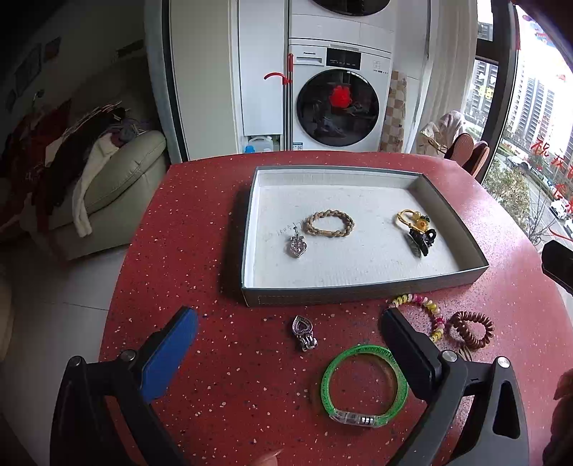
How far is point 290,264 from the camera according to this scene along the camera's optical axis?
0.773 feet

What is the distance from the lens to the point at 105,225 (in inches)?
28.49

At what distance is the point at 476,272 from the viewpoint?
0.191 m

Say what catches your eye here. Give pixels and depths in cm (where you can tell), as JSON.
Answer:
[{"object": "yellow tie", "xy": [412, 220]}, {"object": "braided band", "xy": [328, 224]}, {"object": "black clip", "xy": [421, 240], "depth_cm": 24.3}, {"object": "red table", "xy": [201, 229], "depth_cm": 28.0}, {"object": "heart charm", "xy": [303, 332], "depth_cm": 18.3}, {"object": "silver pendant", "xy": [297, 246], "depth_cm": 24.5}]

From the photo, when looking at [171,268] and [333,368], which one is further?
[171,268]

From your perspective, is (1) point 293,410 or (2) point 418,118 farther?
(2) point 418,118

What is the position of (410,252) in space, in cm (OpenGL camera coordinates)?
(15.3, -0.9, -24.7)

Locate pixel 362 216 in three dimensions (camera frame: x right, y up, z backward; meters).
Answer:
(0.102, 0.039, -0.291)

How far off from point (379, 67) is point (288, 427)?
145.7cm

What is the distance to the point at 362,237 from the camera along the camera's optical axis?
263 millimetres

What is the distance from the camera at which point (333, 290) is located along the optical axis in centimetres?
18.2

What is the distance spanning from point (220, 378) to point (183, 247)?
0.168 meters

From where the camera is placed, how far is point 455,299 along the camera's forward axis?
203mm

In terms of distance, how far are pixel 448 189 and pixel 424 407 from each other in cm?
42.0

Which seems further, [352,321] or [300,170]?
[300,170]

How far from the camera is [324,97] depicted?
40.20 inches

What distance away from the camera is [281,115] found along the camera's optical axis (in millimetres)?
1134

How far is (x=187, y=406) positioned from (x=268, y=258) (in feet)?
0.569
